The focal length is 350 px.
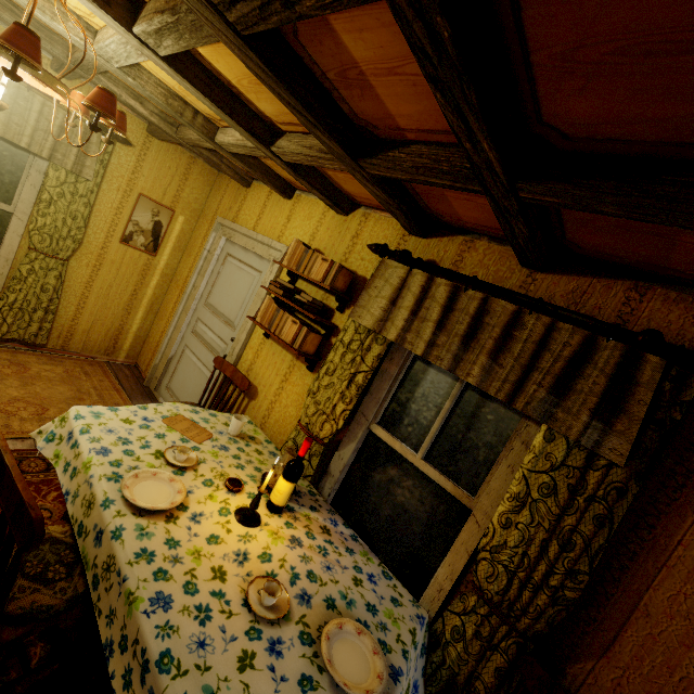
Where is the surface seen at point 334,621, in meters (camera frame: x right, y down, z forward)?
(-0.05, 1.17, 1.48)

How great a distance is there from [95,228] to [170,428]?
302 cm

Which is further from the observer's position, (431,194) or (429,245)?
(429,245)

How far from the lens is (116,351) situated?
4652 millimetres

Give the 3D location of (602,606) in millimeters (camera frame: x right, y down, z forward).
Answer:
(1149, 1169, 1562)

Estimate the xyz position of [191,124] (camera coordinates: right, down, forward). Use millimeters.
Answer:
(-1197, -1715, 2670)

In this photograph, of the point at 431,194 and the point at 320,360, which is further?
the point at 320,360

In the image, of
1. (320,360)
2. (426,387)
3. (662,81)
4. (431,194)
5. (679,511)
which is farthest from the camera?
(320,360)

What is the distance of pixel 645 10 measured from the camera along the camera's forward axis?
2.27 ft

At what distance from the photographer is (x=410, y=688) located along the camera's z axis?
65.1 inches

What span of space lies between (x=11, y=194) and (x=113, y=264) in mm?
1040

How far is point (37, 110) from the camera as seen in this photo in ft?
10.4

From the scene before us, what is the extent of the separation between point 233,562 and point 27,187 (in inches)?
162

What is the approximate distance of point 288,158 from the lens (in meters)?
2.32

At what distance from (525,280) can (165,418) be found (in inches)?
97.6

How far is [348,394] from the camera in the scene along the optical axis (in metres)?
2.42

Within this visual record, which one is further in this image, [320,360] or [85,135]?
[85,135]

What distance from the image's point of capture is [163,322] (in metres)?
4.64

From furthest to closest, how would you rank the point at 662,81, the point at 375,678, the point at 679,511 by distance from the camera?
the point at 679,511, the point at 375,678, the point at 662,81

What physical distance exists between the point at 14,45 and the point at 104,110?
0.37 m

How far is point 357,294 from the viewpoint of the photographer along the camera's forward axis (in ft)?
9.07

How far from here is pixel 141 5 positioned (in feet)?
5.29

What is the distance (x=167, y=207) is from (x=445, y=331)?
398 centimetres
